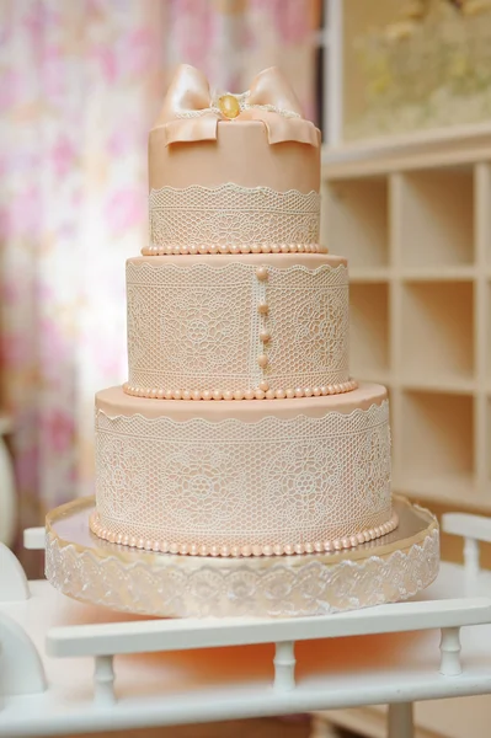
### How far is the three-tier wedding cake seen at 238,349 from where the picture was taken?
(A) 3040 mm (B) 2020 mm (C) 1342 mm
(C)

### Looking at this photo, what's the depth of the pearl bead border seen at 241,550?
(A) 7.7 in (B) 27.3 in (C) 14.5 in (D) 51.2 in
(D)

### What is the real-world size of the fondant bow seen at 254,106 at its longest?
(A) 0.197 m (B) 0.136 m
(B)

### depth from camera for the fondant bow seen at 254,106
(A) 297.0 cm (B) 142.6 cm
(B)

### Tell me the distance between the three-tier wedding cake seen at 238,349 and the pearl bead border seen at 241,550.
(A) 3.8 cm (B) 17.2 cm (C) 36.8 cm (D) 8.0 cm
(B)

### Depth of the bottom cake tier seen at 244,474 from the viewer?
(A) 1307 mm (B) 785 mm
(A)

